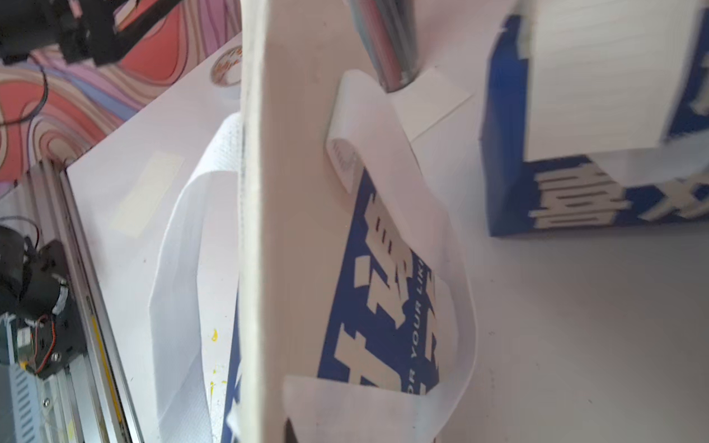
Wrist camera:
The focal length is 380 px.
**Question:** Please tell me the depth of the character-printed bag at (621, 203) as seen from the camera. In millimeters, please. Return JSON.
**Answer:** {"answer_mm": 369}

**Question:** Check whether the point at (126, 333) lies at a greater depth than the point at (649, 112). Return JSON.
**Answer:** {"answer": true}

**Question:** How far away from the viewer does the point at (502, 335) sit in millimeters? Return JSON.
**Answer:** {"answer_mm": 381}

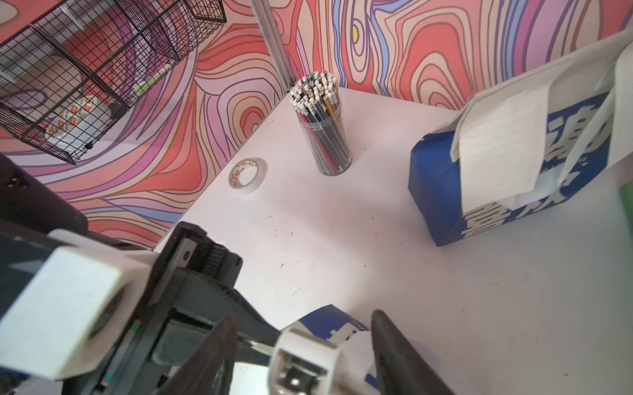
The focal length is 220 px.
**Question:** Please tell me the depth of the pen cup at (323, 136) as seen from the camera. In millimeters, please. Return JSON.
**Answer:** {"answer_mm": 411}

**Question:** Check whether the pink-and-white stapler at (304, 358) lies at a greater depth than the tape roll at (246, 174). Return JSON.
**Answer:** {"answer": false}

**Question:** How far away from the viewer does the point at (69, 198) sit in millimeters? Return JSON.
**Answer:** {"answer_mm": 468}

